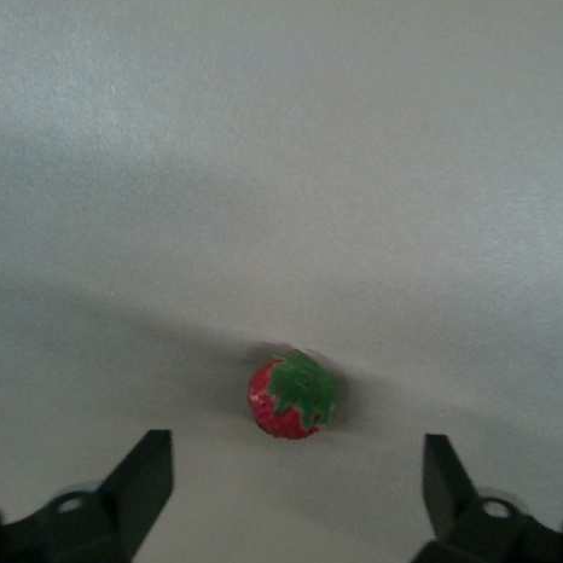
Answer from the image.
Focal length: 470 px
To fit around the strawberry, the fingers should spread 31 millimetres.
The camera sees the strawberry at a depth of 161 millimetres.
